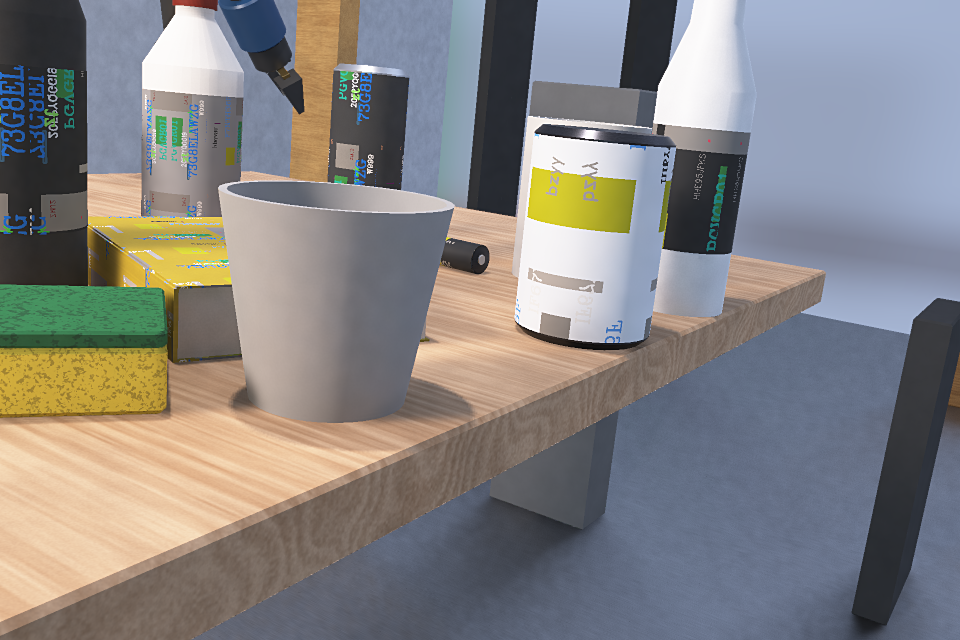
(1) As seen in the photo, which lies farther from the camera: the point at (765,385) or the can seen at (593,236)? Use a full sentence.
Solution: Between the point at (765,385) and the can seen at (593,236), the object deeper in the scene is the point at (765,385).
(2) How far from the camera would you say the point at (195,84) is? Use a full sentence.
Solution: Seen from the camera, the point at (195,84) lies at a depth of 0.623 m.
(3) The point at (846,633) vs the point at (553,129): how much deeper into the scene is the first? Use a full sentence.
Solution: The distance from the camera to the point at (846,633) exceeds that to the point at (553,129) by 1.318 m.
(4) Say whether the bottle seen at (190,116) is located less than 0.26 m from the camera that shot this.
Solution: no
(5) Any idea how far the cup seen at (330,292) is from the can seen at (593,236)? Use a full sentence.
Solution: The distance from the cup seen at (330,292) to the can seen at (593,236) is 0.180 m.
(6) How far away does the cup seen at (330,292) sit from the point where this was shot? Use a full sentence.
Solution: From the viewpoint of this photo, the cup seen at (330,292) is 0.317 m away.
